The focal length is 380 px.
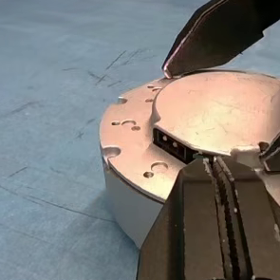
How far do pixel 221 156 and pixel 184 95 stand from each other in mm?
37

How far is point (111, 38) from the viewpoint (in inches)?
12.51

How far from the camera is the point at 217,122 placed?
118 millimetres

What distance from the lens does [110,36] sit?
323mm

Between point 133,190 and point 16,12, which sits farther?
point 16,12

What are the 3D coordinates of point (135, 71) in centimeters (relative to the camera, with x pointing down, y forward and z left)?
(-4.7, 25.8, 0.3)

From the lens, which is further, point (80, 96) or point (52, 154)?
point (80, 96)

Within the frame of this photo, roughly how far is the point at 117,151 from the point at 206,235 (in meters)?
0.068

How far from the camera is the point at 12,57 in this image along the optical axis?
0.282 metres

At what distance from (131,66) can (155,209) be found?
0.174m

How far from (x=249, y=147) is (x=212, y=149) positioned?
1.1 cm

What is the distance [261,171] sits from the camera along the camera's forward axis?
4.24 inches

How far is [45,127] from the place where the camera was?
0.197 metres

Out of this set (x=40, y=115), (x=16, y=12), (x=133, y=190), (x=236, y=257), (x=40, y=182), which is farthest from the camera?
(x=16, y=12)

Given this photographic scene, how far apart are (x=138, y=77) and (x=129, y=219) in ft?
0.480

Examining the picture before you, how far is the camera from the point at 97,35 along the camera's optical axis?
1.058ft

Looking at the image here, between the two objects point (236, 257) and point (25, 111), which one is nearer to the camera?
point (236, 257)

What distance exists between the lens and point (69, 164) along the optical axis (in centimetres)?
16.9

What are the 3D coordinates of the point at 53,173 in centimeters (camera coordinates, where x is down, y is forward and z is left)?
(1.4, 16.4, 3.6)

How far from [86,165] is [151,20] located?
0.766ft

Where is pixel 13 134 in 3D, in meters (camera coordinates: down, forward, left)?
(-0.003, 0.192, 0.062)

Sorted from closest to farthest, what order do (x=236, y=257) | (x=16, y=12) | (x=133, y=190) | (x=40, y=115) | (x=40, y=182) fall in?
(x=236, y=257)
(x=133, y=190)
(x=40, y=182)
(x=40, y=115)
(x=16, y=12)

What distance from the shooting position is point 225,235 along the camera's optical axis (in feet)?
0.221
